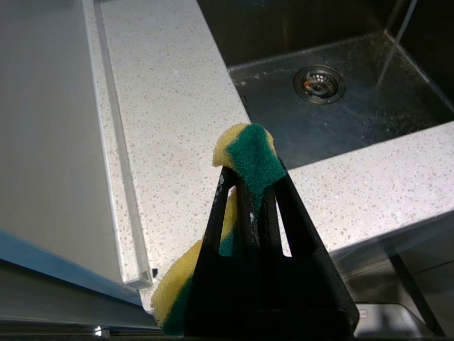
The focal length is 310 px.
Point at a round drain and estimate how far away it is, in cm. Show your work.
Position in the image: (318, 79)
Opposite edges: (293, 85), (344, 85)
Span in pixels = 344 − 293 = 51 px
True span ≈ 11.5 cm
Depth = focal length × true span ÷ span in pixels = 310 × 11.5 ÷ 51 = 69.9 cm
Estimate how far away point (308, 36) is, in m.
0.71
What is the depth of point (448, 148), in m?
0.35
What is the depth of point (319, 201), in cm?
31.4
